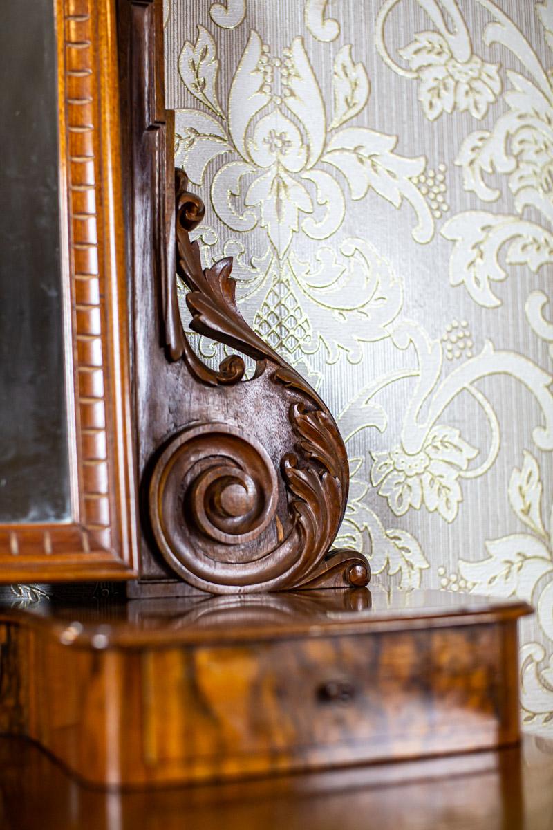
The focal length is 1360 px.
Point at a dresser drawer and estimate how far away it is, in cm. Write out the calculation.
Location: (324, 700)
Opposite edges: (145, 716), (513, 680)
Size in pixels = √((513 − 145)² + (716 − 680)²) = 370 px
Actual size ≈ 20.5 cm
Depth = focal length × actual size ÷ size in pixels = 1360 × 20.5 ÷ 370 = 75.4 cm
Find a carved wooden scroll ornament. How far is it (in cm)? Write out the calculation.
Location: (245, 456)
Opposite edges: (178, 170), (278, 588)
Size in pixels = √((278 − 178)² + (588 − 170)²) = 430 px
Actual size ≈ 29.1 cm
Depth = focal length × actual size ÷ size in pixels = 1360 × 29.1 ÷ 430 = 92.0 cm
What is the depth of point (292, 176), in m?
1.041
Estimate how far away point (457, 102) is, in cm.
108.2
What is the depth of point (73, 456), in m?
0.866
